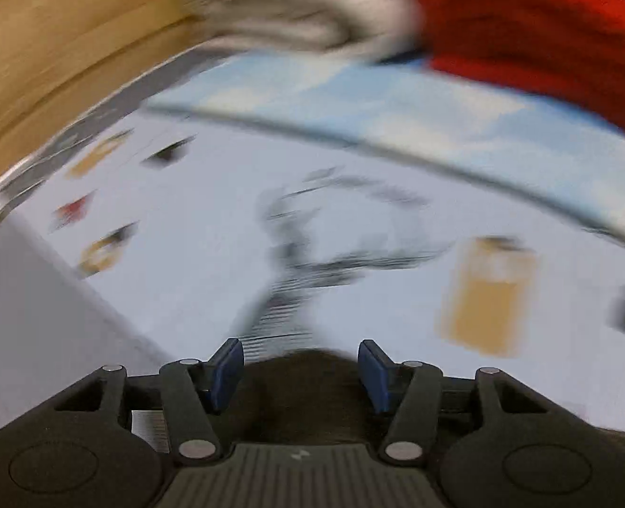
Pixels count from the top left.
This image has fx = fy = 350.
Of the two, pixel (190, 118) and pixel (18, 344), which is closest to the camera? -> pixel (18, 344)
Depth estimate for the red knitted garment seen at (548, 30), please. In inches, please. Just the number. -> 14.5
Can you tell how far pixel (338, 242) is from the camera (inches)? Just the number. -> 12.3
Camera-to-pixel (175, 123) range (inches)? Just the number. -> 20.3
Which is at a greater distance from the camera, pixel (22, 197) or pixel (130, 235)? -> pixel (22, 197)
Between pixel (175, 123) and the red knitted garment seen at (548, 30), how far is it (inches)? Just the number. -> 24.1
